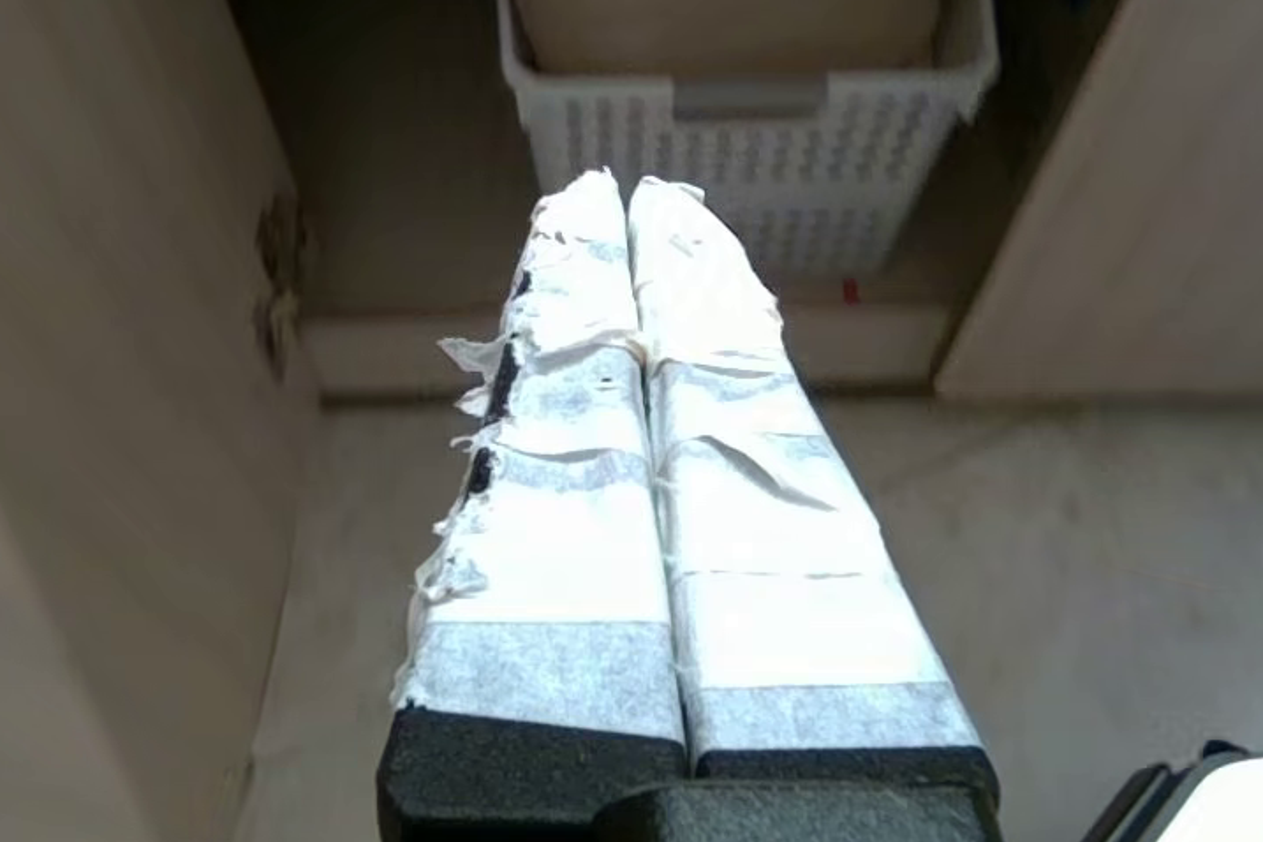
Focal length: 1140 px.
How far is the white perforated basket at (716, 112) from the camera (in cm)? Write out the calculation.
Real size ≈ 25.0 cm
Edges: (535, 164), (995, 34)
Size in pixels = √((995 - 535)² + (164 - 34)²) = 478 px
Depth = focal length · real size / size in pixels = 1140 · 25.0 / 478 = 59.6 cm
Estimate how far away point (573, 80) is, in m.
0.58
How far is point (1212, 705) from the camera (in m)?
0.66
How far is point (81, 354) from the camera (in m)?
0.43
